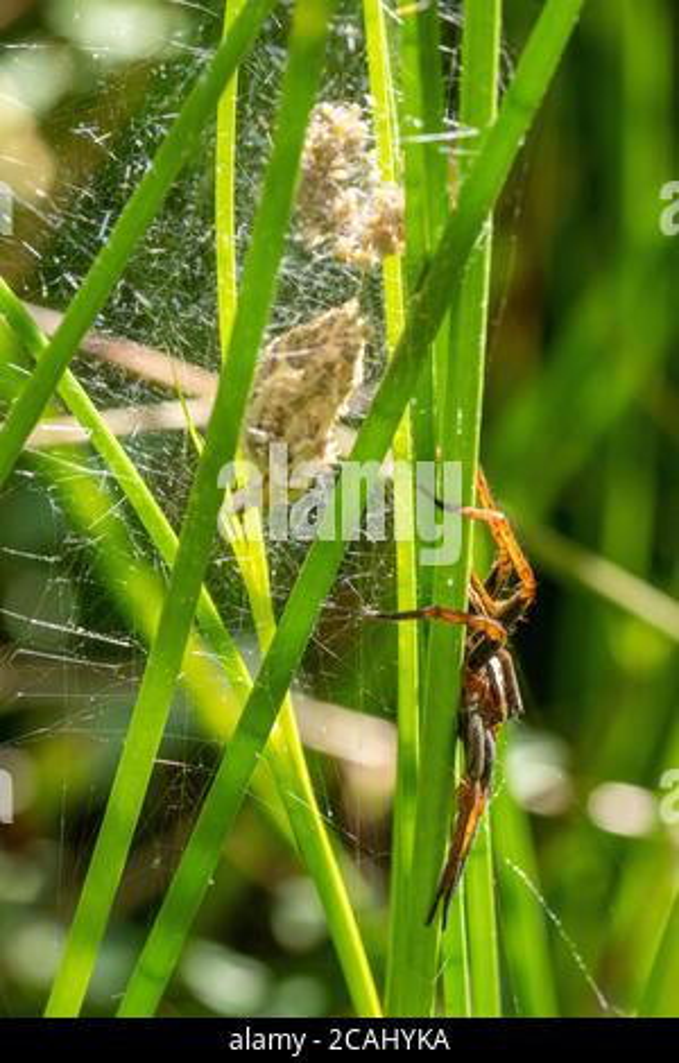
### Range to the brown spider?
230 mm.

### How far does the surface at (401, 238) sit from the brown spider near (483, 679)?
48 mm.

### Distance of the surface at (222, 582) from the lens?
243 mm.

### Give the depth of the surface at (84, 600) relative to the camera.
266 mm.

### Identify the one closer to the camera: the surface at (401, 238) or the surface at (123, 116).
The surface at (401, 238).

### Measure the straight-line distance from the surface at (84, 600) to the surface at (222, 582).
29 mm.

